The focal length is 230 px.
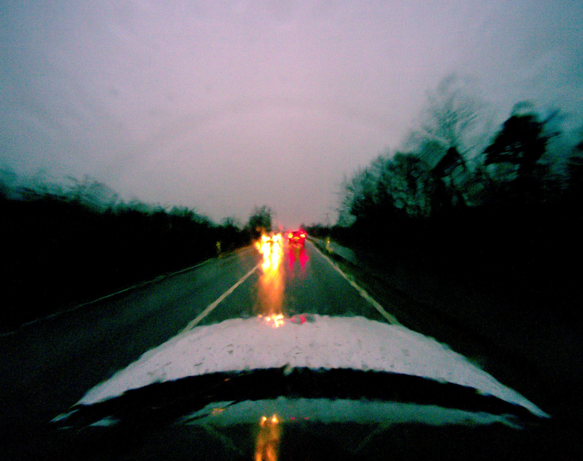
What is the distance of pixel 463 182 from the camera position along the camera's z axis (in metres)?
16.5

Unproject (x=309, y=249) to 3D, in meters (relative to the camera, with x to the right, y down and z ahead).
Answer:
(1.66, 1.77, 20.83)

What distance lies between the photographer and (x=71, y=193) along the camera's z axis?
19.6 meters

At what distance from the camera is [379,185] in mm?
23011

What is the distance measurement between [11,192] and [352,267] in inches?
860

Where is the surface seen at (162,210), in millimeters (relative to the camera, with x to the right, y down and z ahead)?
(-21907, -3289, 38743)

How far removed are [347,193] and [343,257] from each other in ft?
104

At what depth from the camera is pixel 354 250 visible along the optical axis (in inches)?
759

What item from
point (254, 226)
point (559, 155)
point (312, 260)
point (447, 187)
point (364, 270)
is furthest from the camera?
point (254, 226)

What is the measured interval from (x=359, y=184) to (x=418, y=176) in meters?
14.2

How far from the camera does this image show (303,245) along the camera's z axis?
2096 centimetres

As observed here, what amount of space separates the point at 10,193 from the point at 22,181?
18.4 ft

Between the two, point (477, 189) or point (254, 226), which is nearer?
point (477, 189)

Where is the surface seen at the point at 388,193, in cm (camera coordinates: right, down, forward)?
(986, -368, 2278)

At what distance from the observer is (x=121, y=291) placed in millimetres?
6653

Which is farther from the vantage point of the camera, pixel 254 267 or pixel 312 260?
pixel 312 260

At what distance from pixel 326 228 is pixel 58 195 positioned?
41.6 metres

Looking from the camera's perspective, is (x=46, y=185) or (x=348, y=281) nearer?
(x=348, y=281)

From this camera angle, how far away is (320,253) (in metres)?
15.5

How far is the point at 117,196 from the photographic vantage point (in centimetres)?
2846

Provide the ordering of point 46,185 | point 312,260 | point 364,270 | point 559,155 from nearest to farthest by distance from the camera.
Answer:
point 364,270 < point 312,260 < point 46,185 < point 559,155

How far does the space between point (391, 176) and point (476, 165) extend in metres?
9.07

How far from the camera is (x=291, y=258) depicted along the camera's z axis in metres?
20.9
